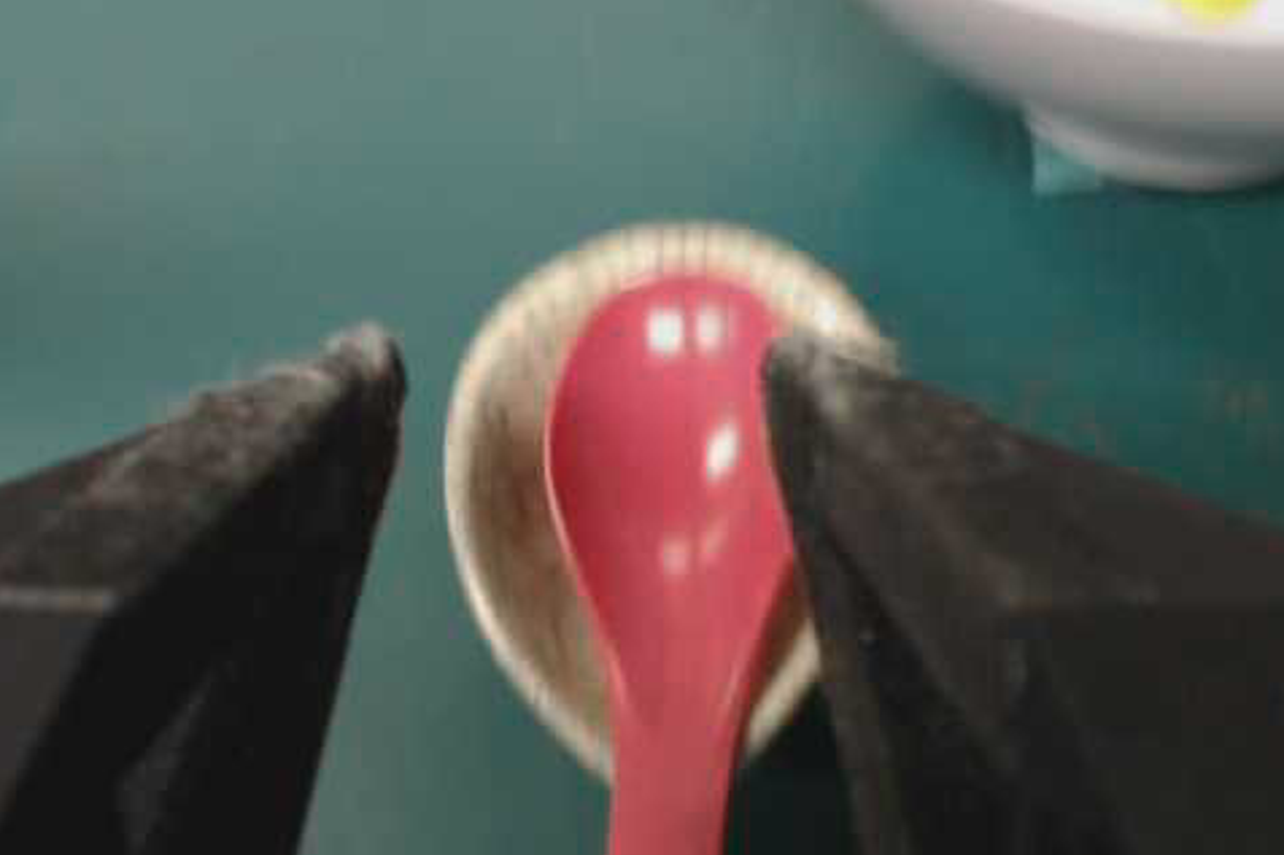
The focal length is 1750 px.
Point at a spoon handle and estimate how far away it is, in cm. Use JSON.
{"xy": [670, 764], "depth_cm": 20.5}
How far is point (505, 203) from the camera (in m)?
0.307
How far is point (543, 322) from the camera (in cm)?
24.9
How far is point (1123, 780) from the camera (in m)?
0.083
